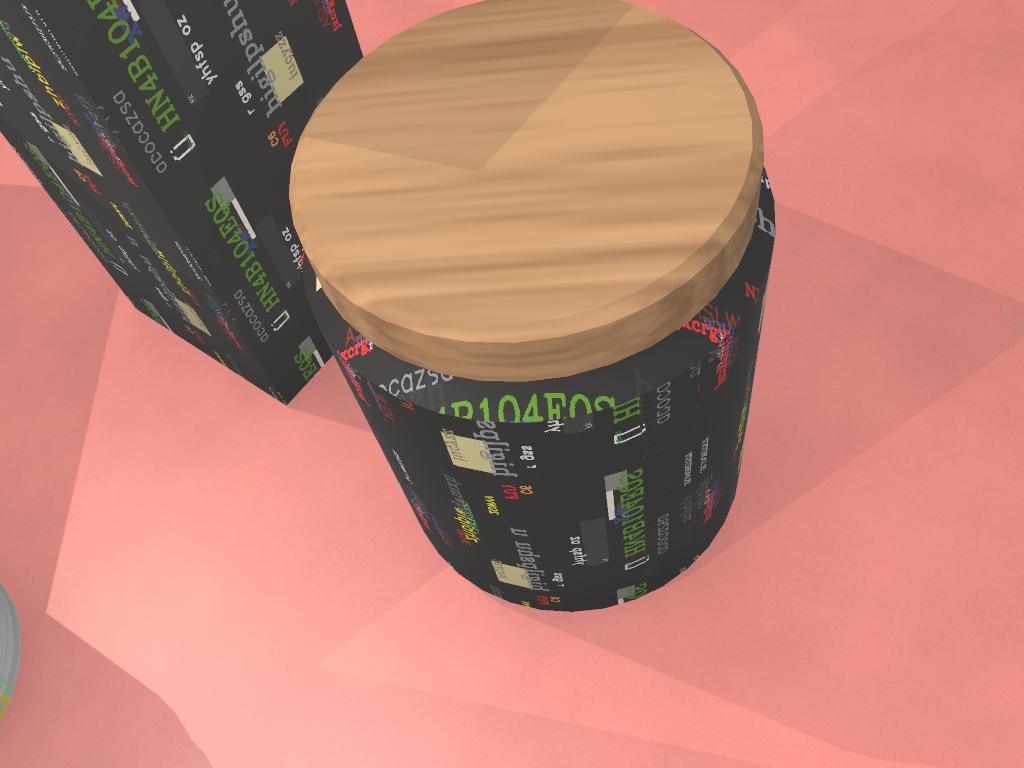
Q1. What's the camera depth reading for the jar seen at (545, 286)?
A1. 14.8 centimetres.

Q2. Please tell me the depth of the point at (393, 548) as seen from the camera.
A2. 25.8 centimetres.

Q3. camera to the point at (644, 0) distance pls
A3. 36.5 centimetres.

